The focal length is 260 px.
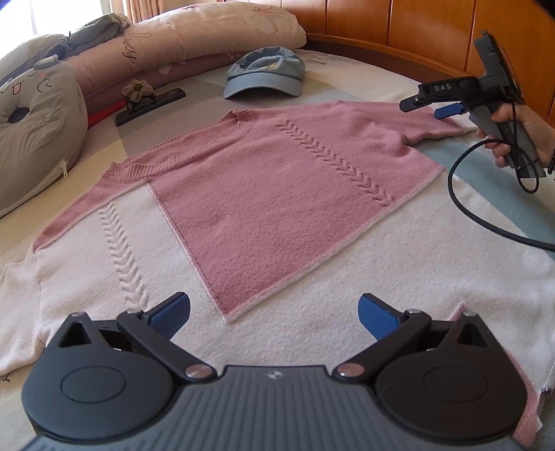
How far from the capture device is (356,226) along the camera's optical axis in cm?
20.9

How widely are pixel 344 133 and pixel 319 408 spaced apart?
0.325 metres

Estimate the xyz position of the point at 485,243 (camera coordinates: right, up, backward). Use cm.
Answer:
(20.3, -0.9, -18.9)

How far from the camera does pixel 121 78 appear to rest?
48.2 centimetres

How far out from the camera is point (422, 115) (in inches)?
14.10

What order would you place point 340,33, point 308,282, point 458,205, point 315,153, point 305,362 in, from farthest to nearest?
point 340,33
point 315,153
point 458,205
point 308,282
point 305,362

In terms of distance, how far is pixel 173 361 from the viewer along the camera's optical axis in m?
0.064

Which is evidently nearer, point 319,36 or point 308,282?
point 308,282

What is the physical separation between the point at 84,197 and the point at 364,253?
0.327 metres

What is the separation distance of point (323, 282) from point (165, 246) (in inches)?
5.25

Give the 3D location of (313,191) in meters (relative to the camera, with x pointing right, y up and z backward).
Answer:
(0.035, 0.040, -0.237)

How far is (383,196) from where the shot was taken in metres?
0.230

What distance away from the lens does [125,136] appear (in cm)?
37.9

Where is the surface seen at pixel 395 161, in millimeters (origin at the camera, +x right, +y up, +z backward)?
(139, 84, -268)

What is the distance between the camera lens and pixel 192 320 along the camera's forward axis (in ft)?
0.537

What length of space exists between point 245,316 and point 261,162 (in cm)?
17.3

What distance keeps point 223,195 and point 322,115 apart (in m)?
0.203

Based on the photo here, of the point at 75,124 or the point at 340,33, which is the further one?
the point at 340,33

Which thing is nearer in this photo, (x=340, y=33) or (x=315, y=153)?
(x=315, y=153)

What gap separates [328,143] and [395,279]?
0.189 metres

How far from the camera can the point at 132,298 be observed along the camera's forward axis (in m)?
0.176

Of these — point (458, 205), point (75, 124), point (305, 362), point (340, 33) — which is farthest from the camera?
point (340, 33)

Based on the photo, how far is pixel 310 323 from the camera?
158mm
